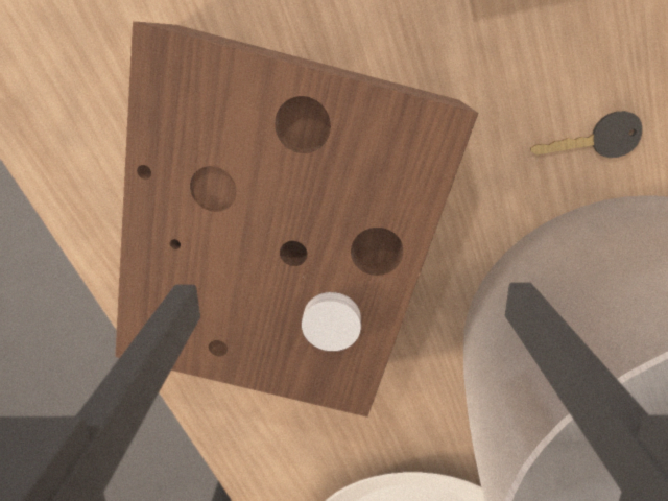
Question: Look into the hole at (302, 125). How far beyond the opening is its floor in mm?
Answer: 11 mm.

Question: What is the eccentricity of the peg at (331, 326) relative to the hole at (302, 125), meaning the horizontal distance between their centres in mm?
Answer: 108 mm.

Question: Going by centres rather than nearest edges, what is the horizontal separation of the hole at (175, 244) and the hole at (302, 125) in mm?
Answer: 96 mm.

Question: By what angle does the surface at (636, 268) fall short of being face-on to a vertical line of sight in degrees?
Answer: 88°.

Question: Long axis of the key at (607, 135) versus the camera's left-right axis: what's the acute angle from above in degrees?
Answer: 20°.

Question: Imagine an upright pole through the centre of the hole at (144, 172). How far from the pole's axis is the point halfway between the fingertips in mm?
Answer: 110 mm.

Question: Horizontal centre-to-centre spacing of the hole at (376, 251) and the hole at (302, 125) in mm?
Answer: 75 mm.

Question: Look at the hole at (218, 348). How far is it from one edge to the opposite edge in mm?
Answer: 12 mm.

